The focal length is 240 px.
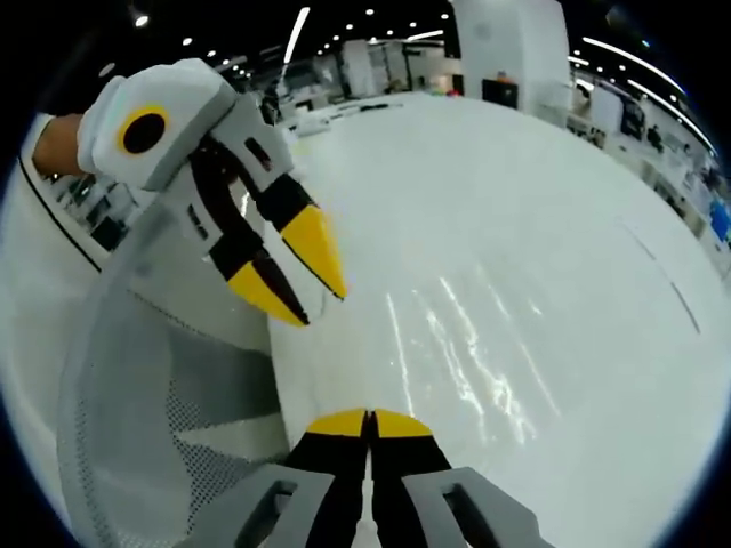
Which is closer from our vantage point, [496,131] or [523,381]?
[523,381]

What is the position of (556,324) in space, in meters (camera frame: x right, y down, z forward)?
(0.174, 0.036, 0.169)

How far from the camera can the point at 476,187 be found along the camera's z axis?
0.300m

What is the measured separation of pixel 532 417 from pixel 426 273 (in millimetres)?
165

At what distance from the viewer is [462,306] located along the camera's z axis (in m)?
0.202

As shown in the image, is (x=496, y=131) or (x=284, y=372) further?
(x=496, y=131)

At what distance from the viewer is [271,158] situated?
10.5 centimetres

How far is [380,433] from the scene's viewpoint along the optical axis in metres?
0.082

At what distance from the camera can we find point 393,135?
466mm

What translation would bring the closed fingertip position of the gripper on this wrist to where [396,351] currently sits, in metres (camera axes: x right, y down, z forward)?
(0.013, -0.002, 0.063)

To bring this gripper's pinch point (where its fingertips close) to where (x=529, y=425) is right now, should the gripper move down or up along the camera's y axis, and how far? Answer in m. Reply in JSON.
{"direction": "down", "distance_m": 0.051}

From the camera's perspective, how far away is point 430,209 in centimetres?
28.5

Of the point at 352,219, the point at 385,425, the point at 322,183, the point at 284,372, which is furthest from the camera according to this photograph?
the point at 322,183

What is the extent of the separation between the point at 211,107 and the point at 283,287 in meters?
0.114

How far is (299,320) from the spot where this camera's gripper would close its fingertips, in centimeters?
6.3

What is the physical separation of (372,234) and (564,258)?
23.1cm

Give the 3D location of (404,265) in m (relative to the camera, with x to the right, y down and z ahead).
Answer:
(0.038, -0.021, 0.240)

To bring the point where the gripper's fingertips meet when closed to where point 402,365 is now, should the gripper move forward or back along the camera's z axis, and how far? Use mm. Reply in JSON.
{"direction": "forward", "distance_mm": 54}

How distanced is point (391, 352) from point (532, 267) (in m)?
0.171

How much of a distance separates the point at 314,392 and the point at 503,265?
0.703 ft

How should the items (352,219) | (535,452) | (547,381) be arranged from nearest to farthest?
1. (535,452)
2. (547,381)
3. (352,219)

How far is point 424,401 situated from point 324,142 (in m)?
0.584

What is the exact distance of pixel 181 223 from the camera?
108 millimetres

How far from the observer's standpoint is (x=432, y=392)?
6.50 inches

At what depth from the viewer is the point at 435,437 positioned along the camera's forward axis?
0.473 feet

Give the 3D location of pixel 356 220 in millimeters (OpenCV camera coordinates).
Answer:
(-13, -82, 295)

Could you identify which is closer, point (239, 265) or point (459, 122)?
point (239, 265)
